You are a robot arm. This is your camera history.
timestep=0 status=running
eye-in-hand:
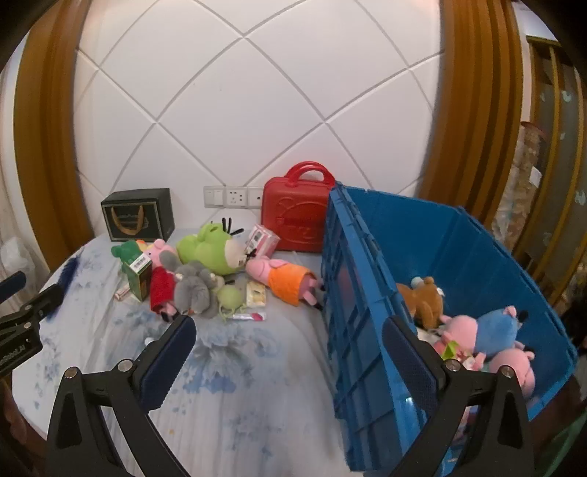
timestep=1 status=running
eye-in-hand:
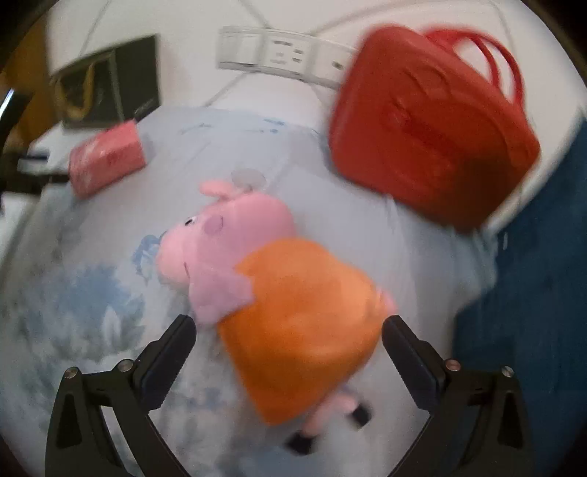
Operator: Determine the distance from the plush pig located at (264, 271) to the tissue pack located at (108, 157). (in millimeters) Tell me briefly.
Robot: Looks like 264 millimetres.
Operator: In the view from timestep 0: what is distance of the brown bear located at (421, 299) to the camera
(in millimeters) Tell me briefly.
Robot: Depth: 440 millimetres.
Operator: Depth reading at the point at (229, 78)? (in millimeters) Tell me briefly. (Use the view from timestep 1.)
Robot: I'd estimate 312 millimetres.
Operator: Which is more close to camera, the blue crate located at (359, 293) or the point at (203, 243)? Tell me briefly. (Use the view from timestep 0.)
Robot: The blue crate located at (359, 293) is in front.
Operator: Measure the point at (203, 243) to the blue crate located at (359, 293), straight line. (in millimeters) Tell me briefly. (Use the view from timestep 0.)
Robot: ~409 millimetres
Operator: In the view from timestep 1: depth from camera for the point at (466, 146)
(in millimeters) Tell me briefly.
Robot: 181 millimetres, roughly.
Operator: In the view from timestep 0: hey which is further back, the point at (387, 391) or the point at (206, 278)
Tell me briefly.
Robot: It's the point at (206, 278).
